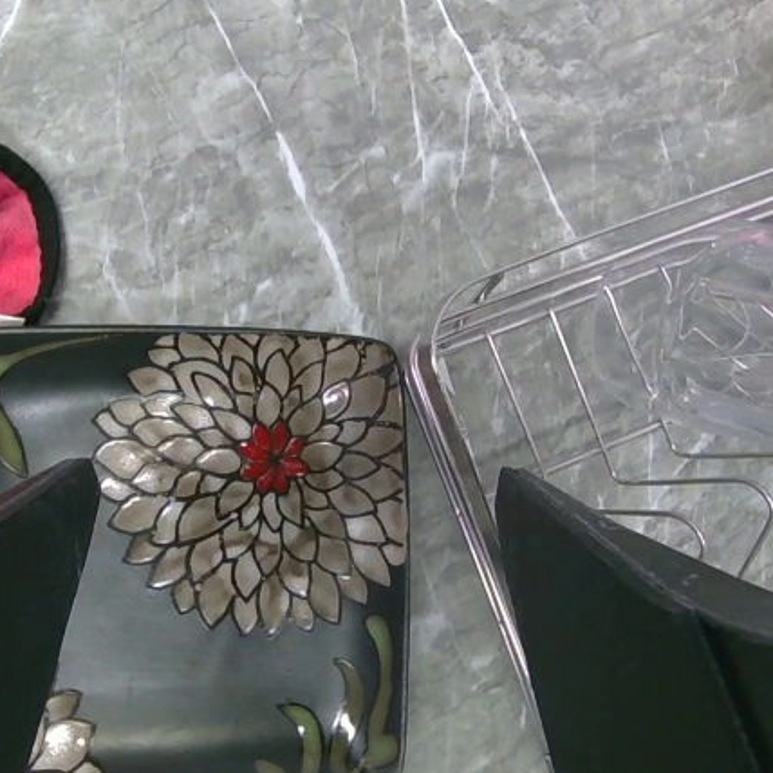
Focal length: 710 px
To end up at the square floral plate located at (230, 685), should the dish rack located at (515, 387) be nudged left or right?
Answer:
left
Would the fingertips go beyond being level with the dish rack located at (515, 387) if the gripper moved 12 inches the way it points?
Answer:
Yes
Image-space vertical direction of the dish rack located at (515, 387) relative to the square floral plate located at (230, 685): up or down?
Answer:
up
